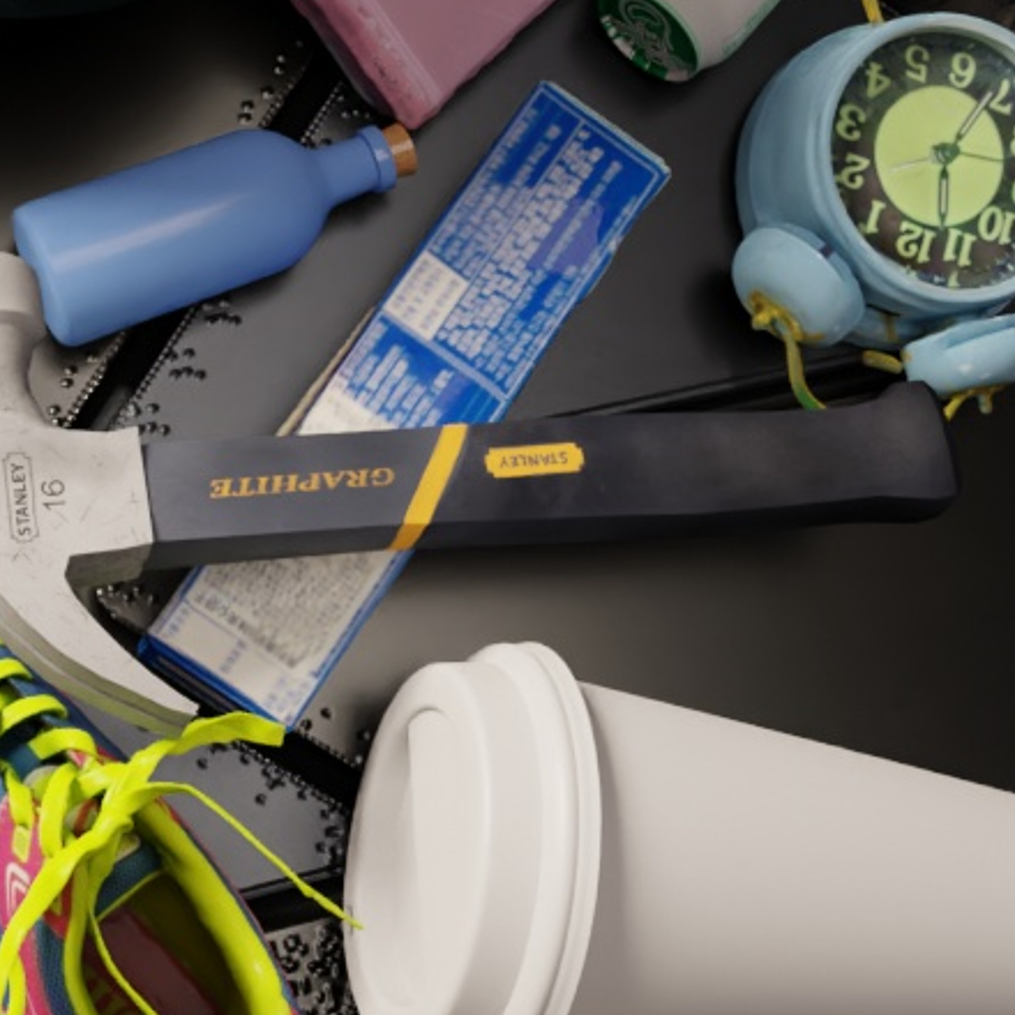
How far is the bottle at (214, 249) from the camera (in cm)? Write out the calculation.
Opposite edges: (36, 279), (414, 150)
Actual span: about 12.9 cm
Span in pixels = sqrt((414 - 36)^2 + (279 - 150)^2) = 399 px
Focal length: about 2120 px
Depth = focal length * actual span / span in pixels = 2120 * 12.9 / 399 = 68.5 cm
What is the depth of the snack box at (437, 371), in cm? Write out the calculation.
Opposite edges: (600, 115), (206, 698)
Actual span: about 22.6 cm
Span in pixels = sqrt((600 - 206)^2 + (698 - 115)^2) = 704 px
Depth = focal length * actual span / span in pixels = 2120 * 22.6 / 704 = 68.1 cm
